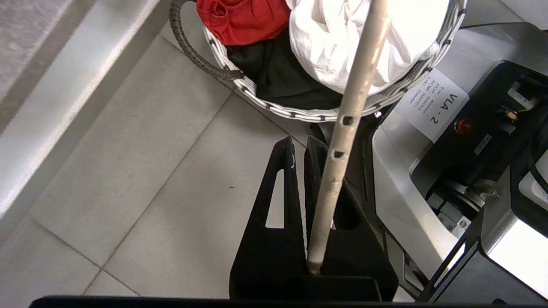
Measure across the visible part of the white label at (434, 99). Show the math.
Physical size ≈ 10.0 cm
Endpoints: (413, 126), (451, 80)
Size in pixels = √((451 − 413)² + (126 − 80)²) = 60 px
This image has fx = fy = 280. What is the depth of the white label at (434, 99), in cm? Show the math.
Depth = focal length × physical size ÷ size in pixels = 280 × 10.0 ÷ 60 = 46.7 cm
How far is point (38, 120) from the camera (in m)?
0.578
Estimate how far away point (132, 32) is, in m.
0.633
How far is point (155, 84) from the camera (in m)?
0.713
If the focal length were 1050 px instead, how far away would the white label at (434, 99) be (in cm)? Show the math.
Depth = focal length × physical size ÷ size in pixels = 1050 × 10.0 ÷ 60 = 175.0 cm
